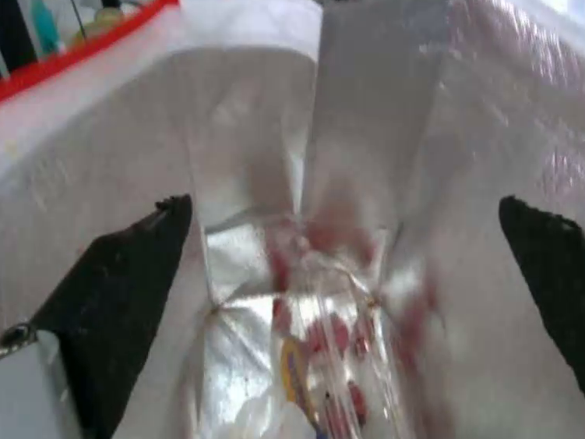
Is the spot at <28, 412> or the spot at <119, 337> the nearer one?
The spot at <28, 412>.
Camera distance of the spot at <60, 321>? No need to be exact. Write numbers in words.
Eight centimetres.
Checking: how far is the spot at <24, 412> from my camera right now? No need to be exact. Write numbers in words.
Seven centimetres.
